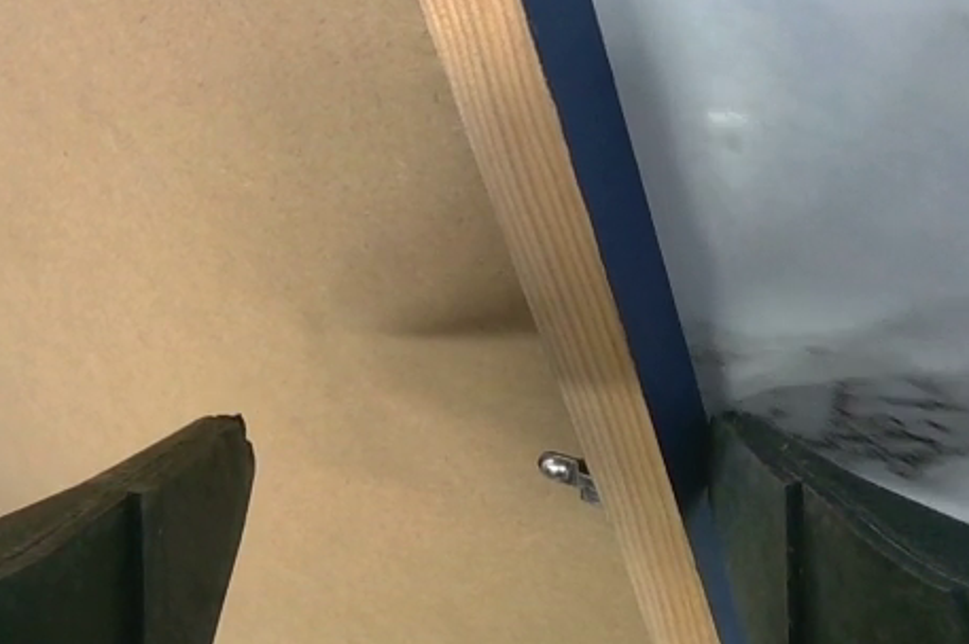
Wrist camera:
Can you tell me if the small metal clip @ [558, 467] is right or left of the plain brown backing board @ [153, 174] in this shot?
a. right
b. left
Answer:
a.
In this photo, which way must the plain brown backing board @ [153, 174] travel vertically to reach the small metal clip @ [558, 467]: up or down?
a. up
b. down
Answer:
b.
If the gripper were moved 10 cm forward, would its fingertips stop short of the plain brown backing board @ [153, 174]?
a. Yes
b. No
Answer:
b.
